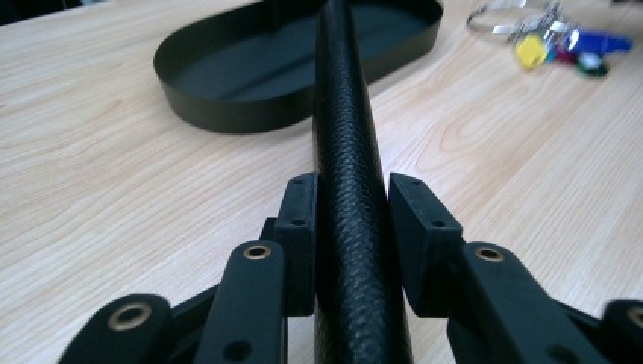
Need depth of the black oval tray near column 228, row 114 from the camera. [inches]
Roughly 9.3 in from the viewpoint.

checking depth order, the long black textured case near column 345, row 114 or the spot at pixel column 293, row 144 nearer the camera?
The long black textured case near column 345, row 114 is the nearer one.

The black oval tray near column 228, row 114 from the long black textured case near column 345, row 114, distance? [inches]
Best guess: 5.0 in.

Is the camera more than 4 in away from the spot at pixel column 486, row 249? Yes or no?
no

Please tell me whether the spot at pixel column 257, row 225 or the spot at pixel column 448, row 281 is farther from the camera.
It would be the spot at pixel column 257, row 225.

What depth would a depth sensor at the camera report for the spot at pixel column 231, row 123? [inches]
Depth: 9.5 in.

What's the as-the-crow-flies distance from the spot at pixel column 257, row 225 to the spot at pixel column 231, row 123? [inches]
Looks like 3.4 in.

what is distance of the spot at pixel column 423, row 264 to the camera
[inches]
3.0 in from the camera.

